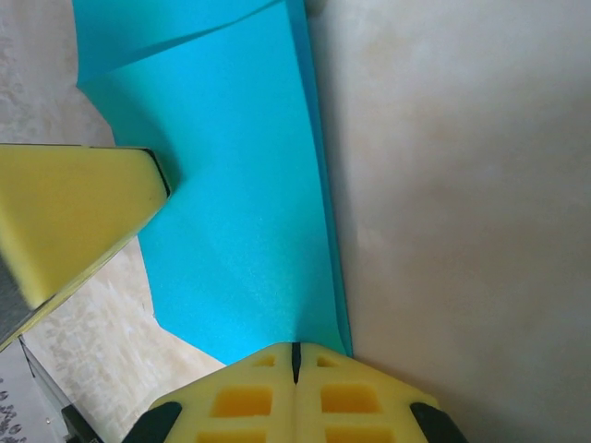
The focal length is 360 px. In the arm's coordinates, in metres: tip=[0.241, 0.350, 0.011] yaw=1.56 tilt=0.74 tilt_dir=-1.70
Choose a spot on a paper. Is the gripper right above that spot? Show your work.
Paper: pixel (206, 83)
Where the gripper would land: (305, 356)
Gap right in the picture ≈ -0.028 m
Gap up in the picture ≈ 0.068 m
Picture right, in the arm's axes = (cos(yaw), sin(yaw)) = (cos(1.56), sin(1.56)) = (0.011, 1.000)
Picture up, in the arm's axes = (-sin(yaw), cos(yaw)) = (-1.000, 0.011)
Move = gap right · picture right + gap up · picture up = -0.028 · (0.011, 1.000) + 0.068 · (-1.000, 0.011) = (-0.068, -0.027) m
New position = tip + move = (0.241, 0.350) + (-0.068, -0.027) = (0.173, 0.323) m
Length of the move = √((-0.068)² + (-0.027)²) = 0.073 m
Lined up (within 0.02 m)? 0.073 ≥ 0.02, so no
